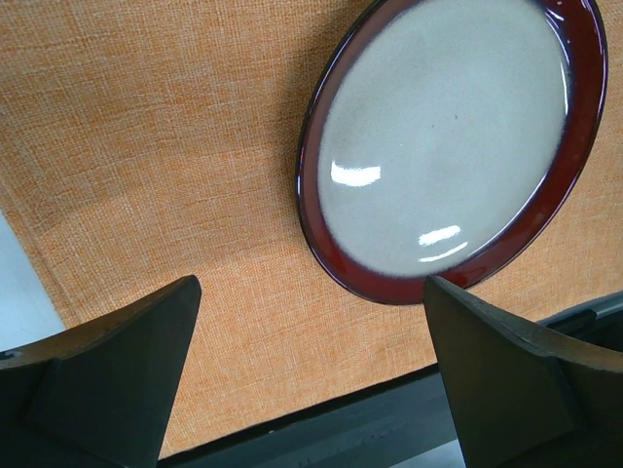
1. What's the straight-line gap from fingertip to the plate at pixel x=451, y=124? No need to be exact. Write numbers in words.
thirteen centimetres
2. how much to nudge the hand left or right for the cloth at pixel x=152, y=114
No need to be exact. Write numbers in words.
seven centimetres to the left
